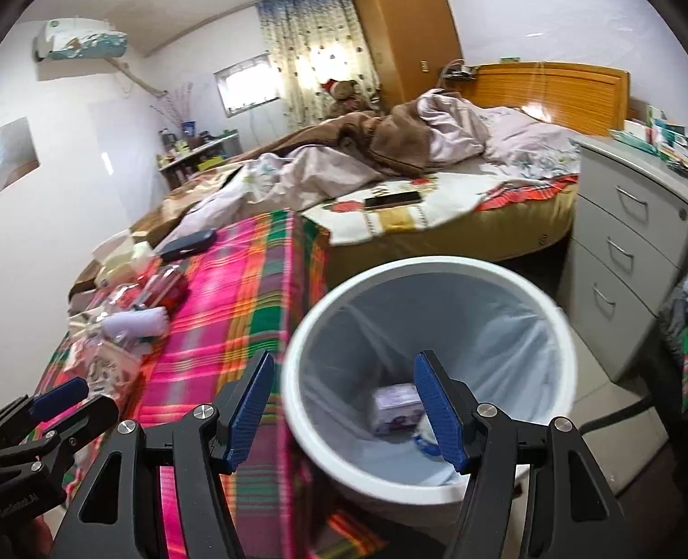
Is the purple carton nearer to the point the photo was taken from than pixel [246, 466]? (yes/no)
no
